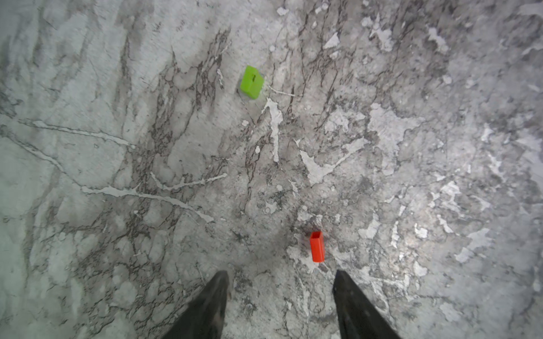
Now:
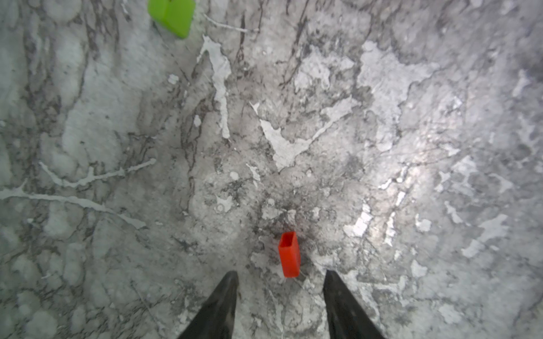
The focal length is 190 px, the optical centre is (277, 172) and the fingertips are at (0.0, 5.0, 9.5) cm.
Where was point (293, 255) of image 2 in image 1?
[320, 250]
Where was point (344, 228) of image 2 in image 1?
[359, 231]
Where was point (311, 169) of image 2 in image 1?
[334, 186]
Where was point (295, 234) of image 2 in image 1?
[321, 233]
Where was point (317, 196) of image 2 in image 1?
[338, 205]
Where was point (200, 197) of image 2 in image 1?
[254, 201]
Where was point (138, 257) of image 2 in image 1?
[204, 244]
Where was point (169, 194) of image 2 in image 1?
[232, 198]
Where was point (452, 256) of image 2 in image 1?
[447, 260]
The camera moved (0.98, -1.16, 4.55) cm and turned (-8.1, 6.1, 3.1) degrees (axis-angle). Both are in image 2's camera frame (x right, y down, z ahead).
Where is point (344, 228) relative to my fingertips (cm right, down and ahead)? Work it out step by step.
Same point in image 1: (359, 231)
Lens distortion: small
With the camera's turn undone = (359, 231) rotated by (8.1, -6.1, -3.1) degrees = (336, 197)
Shift in y = 197 - 228 = -31 px
Pixels from centre = 197 - 172 = 25 px
Depth = (focal length * move down - pixels from centre * move ahead) / shift = (190 * (-1.16) - 25 * 4.55) / (-31) = (-220.4 - 113.75) / (-31) = -334.15 / (-31) = 10.8 cm
Right of the camera ~ 3.8 cm
Down from the camera ~ 3.0 cm
Offset = (right, down, depth) - fingertips = (3.8, 3.0, 10.8) - (0.0, 5.0, 9.5) = (3.8, -2.0, 1.3) cm
Between the fingers? no
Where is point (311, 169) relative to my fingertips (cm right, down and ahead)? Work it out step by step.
Same point in image 1: (334, 186)
Lens distortion: small, but non-square pixels can throw off triangulation
Estimated depth ~ 10.2 cm
Right of the camera = (x - centre x) * depth / focal length = (311 - 277) * 10.2 / 190 = 1.8 cm
Down from the camera = (y - centre y) * depth / focal length = (169 - 172) * 10.2 / 190 = -0.2 cm
Offset = (right, down, depth) - fingertips = (1.8, -0.2, 10.2) - (0.0, 5.0, 9.5) = (1.8, -5.2, 0.7) cm
Between the fingers? no
